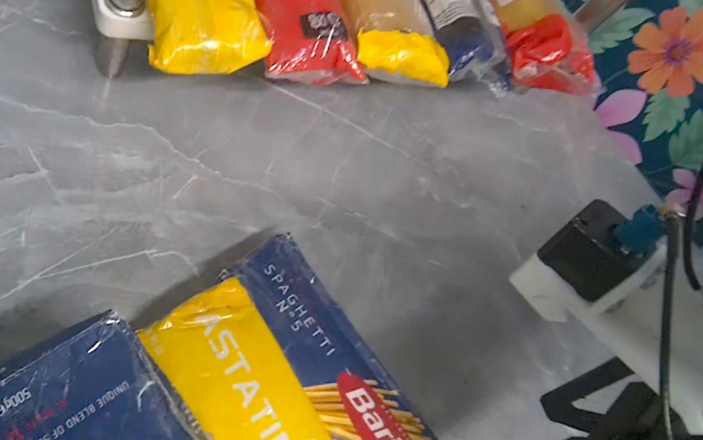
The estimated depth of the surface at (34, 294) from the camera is 12 in.
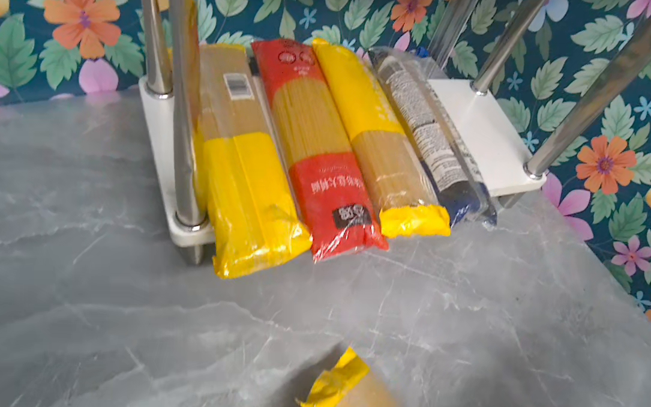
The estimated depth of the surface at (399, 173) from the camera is 17 in.
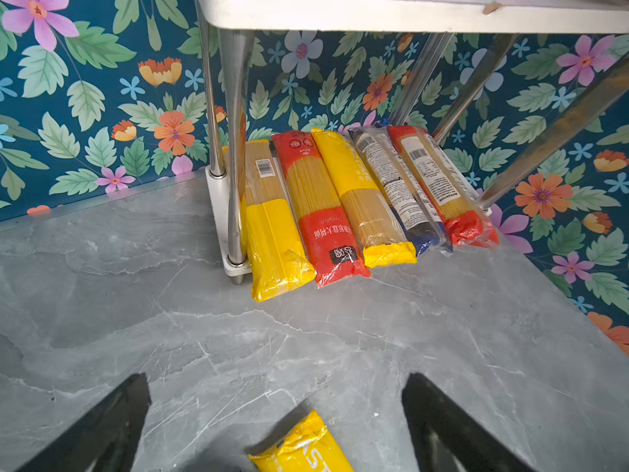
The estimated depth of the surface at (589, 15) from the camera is 9 in.
